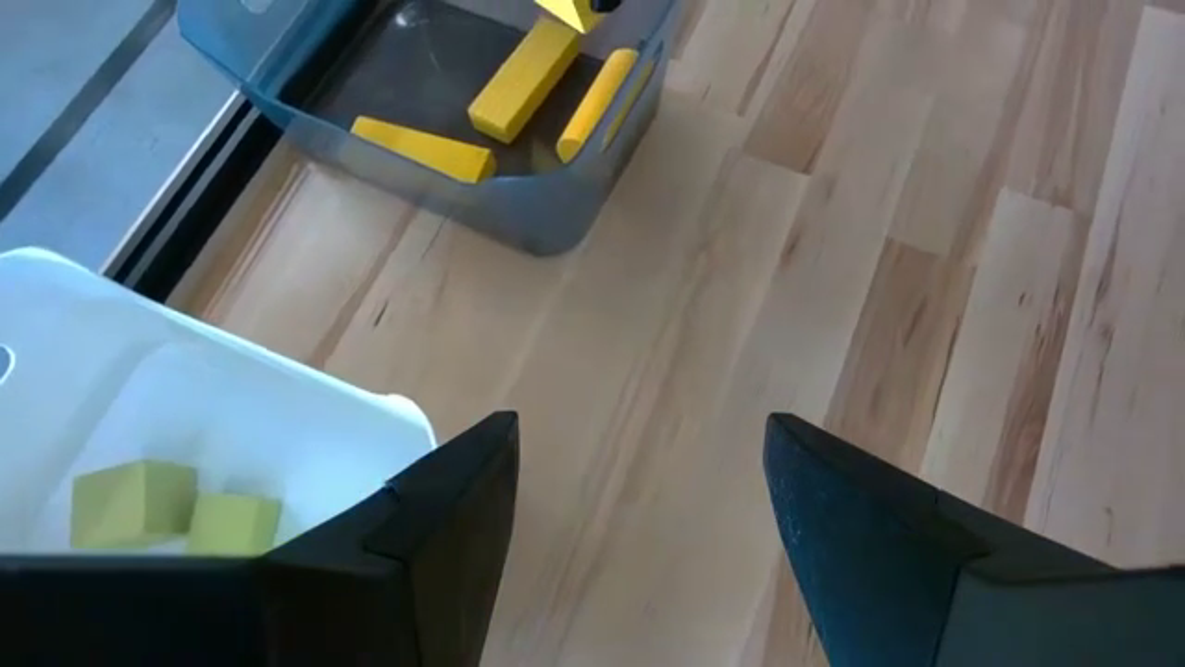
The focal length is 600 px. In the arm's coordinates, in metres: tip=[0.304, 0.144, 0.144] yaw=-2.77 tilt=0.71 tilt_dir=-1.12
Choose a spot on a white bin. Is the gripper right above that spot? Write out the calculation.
White bin: at (134, 386)
Spot straight below the gripper: (648, 513)
Offset right in the picture ~ -0.240 m
Offset up in the picture ~ 0.058 m
Picture right, in the arm's axes = (cos(yaw), sin(yaw)) = (cos(-2.77), sin(-2.77)) = (-0.932, -0.363)
Picture up, in the arm's axes = (-sin(yaw), cos(yaw)) = (0.363, -0.932)
Move = offset right * picture right + offset up * picture up = -0.240 * (-0.932, -0.363) + 0.058 * (0.363, -0.932) = (0.245, 0.033) m
Goal = tip + move = (0.304, 0.144) + (0.245, 0.033) = (0.549, 0.177) m
Distance to move = sqrt(0.245**2 + 0.033**2) = 0.247 m
Lined up (within 0.02 m)? 0.247 >= 0.02, so no
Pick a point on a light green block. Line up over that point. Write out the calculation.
Light green block: at (236, 519)
Spot straight below the gripper: (648, 513)
Offset right in the picture ~ -0.170 m
Offset up in the picture ~ -0.004 m
Picture right, in the arm's axes = (cos(yaw), sin(yaw)) = (cos(-2.77), sin(-2.77)) = (-0.932, -0.363)
Picture up, in the arm's axes = (-sin(yaw), cos(yaw)) = (0.363, -0.932)
Move = offset right * picture right + offset up * picture up = -0.170 * (-0.932, -0.363) + (-0.004) * (0.363, -0.932) = (0.157, 0.065) m
Goal = tip + move = (0.304, 0.144) + (0.157, 0.065) = (0.461, 0.209) m
Distance to move = sqrt(0.157**2 + 0.065**2) = 0.170 m
Lined up before the move (within 0.02 m)? 0.170 >= 0.02, so no
